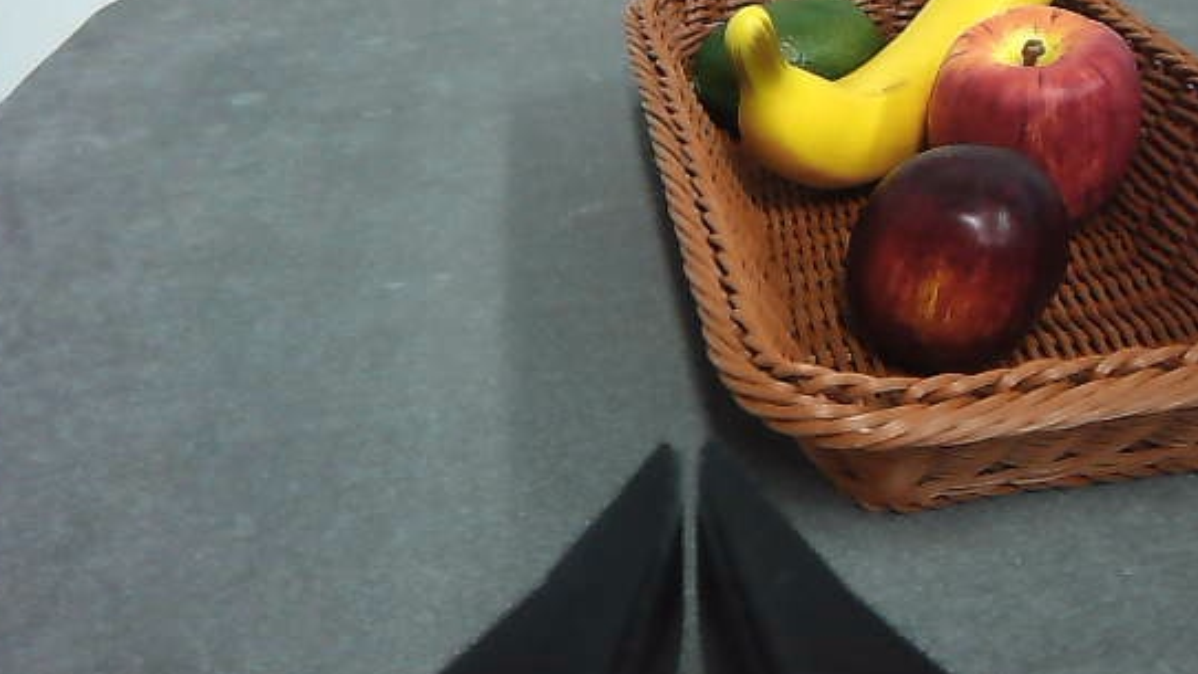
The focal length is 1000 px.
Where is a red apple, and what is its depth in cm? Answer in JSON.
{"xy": [1039, 98], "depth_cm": 31.8}
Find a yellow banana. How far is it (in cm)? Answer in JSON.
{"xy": [907, 56], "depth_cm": 38.2}
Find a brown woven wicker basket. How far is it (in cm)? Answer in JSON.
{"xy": [1028, 407], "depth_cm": 21.3}
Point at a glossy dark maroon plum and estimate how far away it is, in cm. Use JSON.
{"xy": [960, 255], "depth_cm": 26.7}
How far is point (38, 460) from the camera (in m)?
0.296
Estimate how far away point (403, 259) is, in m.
0.377
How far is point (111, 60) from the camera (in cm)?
55.7
